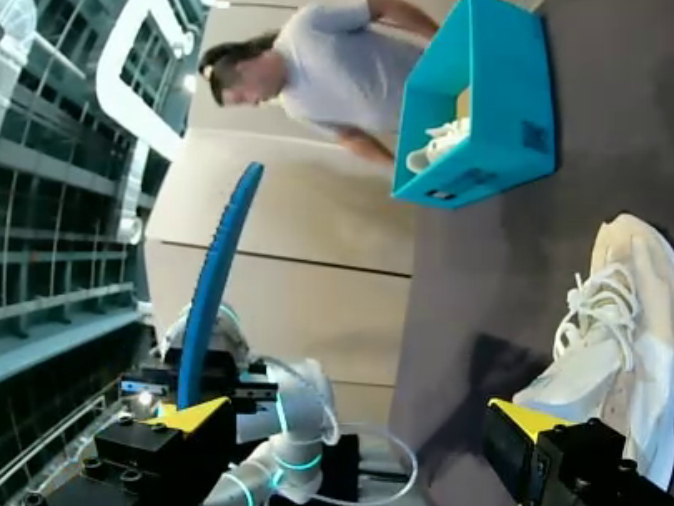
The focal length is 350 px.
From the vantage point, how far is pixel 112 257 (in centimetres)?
556.2

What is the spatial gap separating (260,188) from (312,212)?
302 mm

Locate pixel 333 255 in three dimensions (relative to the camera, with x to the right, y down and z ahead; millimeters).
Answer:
(-16, 12, 1696)

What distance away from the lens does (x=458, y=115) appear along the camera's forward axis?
2.491 ft

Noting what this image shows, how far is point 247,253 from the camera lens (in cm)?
163.2

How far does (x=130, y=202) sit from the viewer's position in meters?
5.182

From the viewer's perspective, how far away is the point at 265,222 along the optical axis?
1704mm

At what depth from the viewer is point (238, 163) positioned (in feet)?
5.990

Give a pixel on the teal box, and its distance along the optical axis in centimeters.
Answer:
[480, 102], 39.1 centimeters

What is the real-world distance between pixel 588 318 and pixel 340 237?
1.520m

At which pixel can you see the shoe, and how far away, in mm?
(624,340), 176 mm

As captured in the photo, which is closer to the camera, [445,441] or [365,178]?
[445,441]

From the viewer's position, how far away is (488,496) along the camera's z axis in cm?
40.0

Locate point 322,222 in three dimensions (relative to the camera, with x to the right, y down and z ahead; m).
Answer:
(-0.075, -0.154, 1.746)

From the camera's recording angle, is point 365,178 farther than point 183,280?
Yes

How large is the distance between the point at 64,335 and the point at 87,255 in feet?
4.633

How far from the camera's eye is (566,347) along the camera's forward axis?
0.234 meters

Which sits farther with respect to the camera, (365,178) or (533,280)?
(365,178)

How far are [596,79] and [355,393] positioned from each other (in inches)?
76.78
